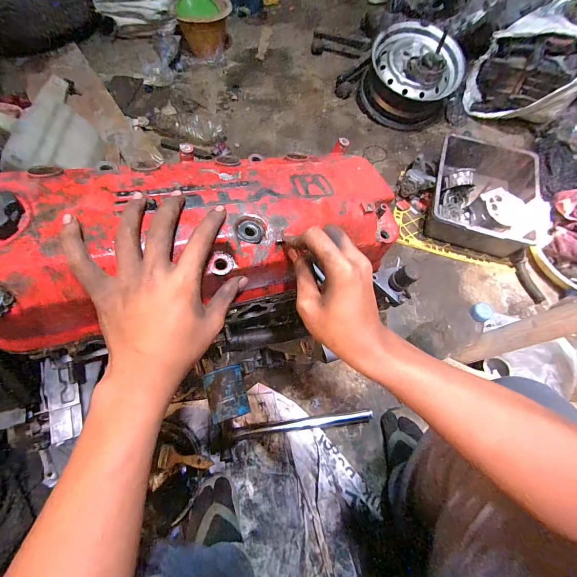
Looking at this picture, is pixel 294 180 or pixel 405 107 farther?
pixel 405 107

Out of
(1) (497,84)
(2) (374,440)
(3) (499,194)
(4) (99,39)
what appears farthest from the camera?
(4) (99,39)

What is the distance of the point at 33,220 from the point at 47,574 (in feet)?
0.828

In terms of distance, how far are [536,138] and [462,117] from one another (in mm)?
276

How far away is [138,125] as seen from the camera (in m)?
1.113

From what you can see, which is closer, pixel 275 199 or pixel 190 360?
pixel 190 360

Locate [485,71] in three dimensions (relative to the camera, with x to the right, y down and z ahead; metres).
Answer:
(0.744, -0.820, 1.134)

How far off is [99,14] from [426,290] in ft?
5.518

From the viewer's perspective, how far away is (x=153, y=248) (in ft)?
0.807

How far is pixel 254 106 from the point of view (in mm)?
1229

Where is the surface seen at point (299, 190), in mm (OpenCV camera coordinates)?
(12, -112, 342)

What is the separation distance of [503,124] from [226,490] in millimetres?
1563

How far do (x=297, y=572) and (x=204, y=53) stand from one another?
1.770 metres

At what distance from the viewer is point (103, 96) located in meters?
1.159

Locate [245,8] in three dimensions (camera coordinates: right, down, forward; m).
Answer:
(-0.216, -1.399, 1.500)

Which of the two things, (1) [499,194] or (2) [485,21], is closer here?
(1) [499,194]

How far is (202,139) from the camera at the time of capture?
1.086 metres

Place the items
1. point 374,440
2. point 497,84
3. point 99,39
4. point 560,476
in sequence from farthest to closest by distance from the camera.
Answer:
point 99,39, point 497,84, point 374,440, point 560,476

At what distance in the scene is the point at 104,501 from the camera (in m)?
0.201

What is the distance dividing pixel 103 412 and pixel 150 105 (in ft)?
4.363

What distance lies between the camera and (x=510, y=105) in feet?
3.703

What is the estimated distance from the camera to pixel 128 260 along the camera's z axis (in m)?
0.247

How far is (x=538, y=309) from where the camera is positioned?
2.867ft
